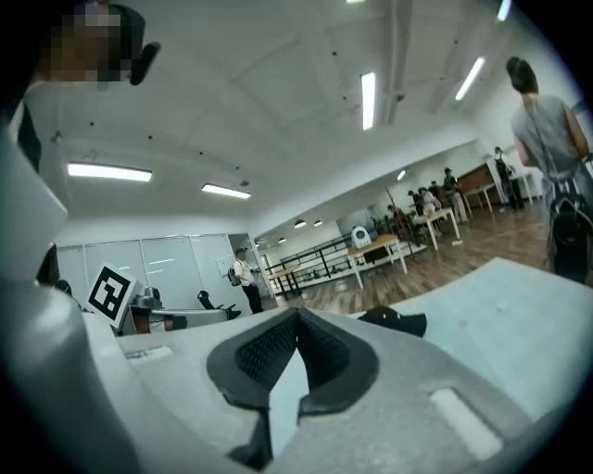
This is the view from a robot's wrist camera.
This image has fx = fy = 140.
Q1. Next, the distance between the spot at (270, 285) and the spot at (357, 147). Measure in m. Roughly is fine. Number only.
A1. 4.7

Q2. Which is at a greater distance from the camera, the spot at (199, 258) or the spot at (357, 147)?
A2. spot at (357, 147)

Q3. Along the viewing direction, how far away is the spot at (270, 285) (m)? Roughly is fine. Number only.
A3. 4.2

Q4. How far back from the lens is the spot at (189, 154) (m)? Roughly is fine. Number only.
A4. 2.0

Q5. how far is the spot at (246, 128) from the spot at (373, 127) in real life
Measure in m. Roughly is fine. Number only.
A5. 3.1

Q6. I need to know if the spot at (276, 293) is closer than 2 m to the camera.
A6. No

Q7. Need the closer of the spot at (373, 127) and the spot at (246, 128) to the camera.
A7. spot at (246, 128)

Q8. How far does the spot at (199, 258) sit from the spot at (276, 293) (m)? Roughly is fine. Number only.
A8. 2.5

